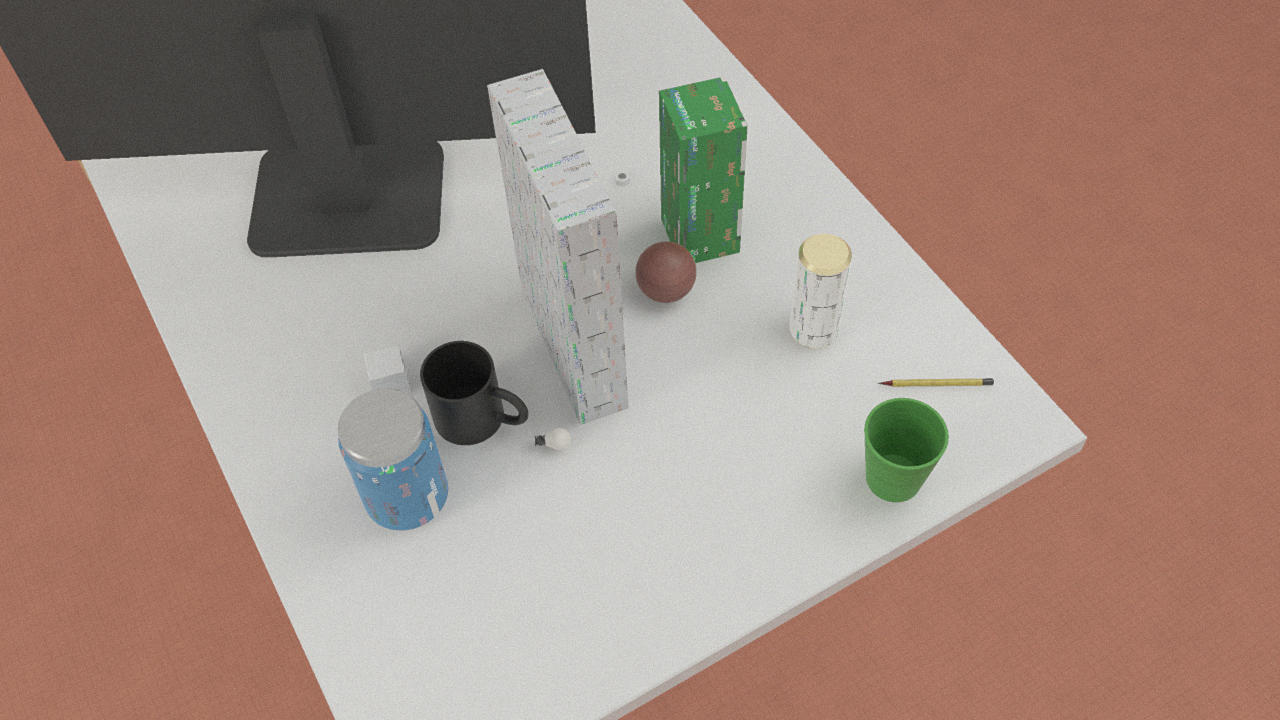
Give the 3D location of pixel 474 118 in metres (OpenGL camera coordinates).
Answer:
(-0.181, 0.265, -1.396)

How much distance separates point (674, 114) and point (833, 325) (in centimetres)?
27.3

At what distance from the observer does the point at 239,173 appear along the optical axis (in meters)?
1.526

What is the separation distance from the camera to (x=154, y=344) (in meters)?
2.298

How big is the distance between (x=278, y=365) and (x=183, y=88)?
0.307 meters

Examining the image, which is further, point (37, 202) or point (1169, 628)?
point (37, 202)

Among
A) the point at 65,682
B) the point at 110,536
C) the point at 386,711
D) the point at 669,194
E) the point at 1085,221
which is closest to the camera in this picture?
the point at 386,711

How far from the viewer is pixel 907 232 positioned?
240.1cm

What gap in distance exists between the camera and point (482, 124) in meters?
1.404

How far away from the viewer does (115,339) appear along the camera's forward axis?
230.7 cm

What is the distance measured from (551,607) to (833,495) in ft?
0.978

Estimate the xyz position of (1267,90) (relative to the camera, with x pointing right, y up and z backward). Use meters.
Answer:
(1.276, 0.548, -2.588)

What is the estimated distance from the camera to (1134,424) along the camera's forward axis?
2.150 metres

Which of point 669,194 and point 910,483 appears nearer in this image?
point 910,483

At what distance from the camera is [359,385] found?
4.422 ft

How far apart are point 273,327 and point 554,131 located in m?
0.456

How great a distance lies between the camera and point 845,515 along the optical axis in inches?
49.06
